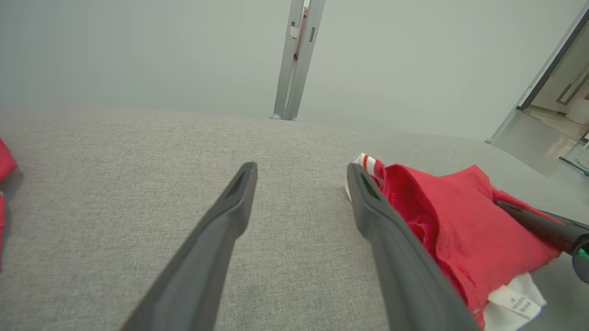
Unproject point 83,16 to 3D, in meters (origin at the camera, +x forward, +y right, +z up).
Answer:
(0.474, -0.473, 0.318)

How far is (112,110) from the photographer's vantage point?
324 mm

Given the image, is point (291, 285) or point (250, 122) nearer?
point (291, 285)

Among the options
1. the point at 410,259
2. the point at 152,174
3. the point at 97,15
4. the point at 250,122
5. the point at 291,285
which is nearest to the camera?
the point at 410,259

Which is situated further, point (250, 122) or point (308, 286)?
point (250, 122)

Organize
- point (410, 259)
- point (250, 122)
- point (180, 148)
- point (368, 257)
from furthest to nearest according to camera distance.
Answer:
point (250, 122)
point (180, 148)
point (368, 257)
point (410, 259)

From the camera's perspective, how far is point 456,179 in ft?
0.852

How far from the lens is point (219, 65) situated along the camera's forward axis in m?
0.601

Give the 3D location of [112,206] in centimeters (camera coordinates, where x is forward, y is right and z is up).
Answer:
(18.5, -15.3, -4.2)

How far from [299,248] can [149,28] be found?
2.012ft

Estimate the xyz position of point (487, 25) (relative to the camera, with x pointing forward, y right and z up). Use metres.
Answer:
(0.686, 0.617, 0.423)

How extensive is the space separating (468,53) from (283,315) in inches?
37.26

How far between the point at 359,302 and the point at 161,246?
15.4cm

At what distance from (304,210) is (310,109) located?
1.810 ft

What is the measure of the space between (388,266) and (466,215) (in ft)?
0.611

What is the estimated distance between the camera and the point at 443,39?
2.242 ft

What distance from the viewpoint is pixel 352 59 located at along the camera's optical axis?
66.3 cm

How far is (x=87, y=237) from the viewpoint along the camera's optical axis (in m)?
0.160

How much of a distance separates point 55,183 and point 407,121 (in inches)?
36.63

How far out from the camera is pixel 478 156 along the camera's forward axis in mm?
452

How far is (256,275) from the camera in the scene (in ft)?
0.540

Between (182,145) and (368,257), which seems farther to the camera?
(182,145)

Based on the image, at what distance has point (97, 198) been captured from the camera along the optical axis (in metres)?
0.188
